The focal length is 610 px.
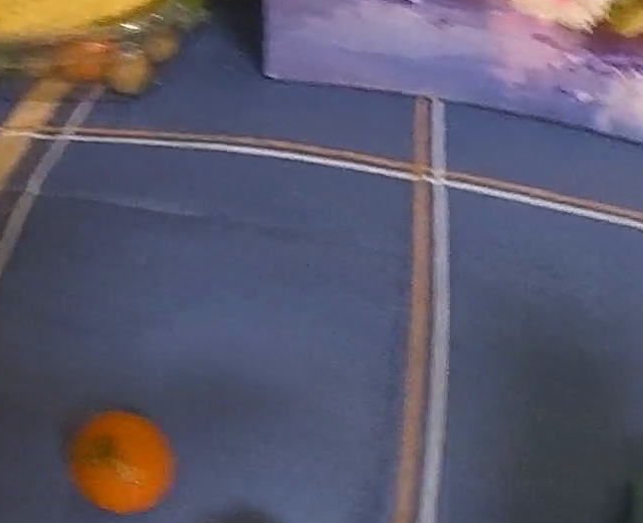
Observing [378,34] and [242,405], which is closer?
[242,405]

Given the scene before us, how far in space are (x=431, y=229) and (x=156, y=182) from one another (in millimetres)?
135

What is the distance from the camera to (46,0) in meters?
0.297

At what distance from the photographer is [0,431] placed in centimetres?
21.3

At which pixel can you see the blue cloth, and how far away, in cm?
(243, 299), 25.6 cm

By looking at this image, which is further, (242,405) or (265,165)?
(265,165)

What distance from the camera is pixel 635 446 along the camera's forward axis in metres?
0.226

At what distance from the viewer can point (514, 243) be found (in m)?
0.283

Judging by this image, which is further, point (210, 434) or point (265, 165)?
point (265, 165)

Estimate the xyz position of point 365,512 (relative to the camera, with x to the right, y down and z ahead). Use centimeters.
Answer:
(1.7, 9.0, 20.7)

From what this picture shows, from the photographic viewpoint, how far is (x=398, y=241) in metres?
0.278

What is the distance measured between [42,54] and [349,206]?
8.15 inches

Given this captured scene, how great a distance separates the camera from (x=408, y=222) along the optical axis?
0.936 feet

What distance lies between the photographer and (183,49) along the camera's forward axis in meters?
0.369

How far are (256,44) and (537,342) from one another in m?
0.249

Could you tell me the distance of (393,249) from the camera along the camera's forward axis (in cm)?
27.5

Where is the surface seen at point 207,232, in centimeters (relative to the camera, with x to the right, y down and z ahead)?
(-5.2, -1.4, 27.6)

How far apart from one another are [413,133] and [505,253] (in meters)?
0.087
